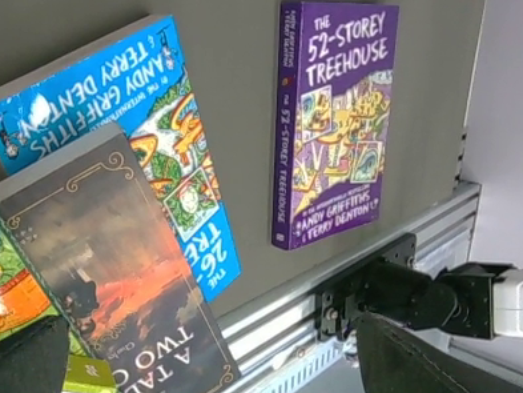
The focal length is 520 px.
Input: Someone facing the camera is told to glance toward the dark cover @ (89, 225). With 12 o'clock straight ahead, should they glance nearer 9 o'clock or 3 o'clock?
Output: 3 o'clock.
Input: Rotate this picture by 180°. Which side is the purple book @ (338, 45) on relative to the blue book @ (128, 79), left or right?
Output: Left.
Input: To bring the purple book @ (338, 45) toward the blue book @ (128, 79), should the gripper drag it leftward in the image?
Output: Yes.
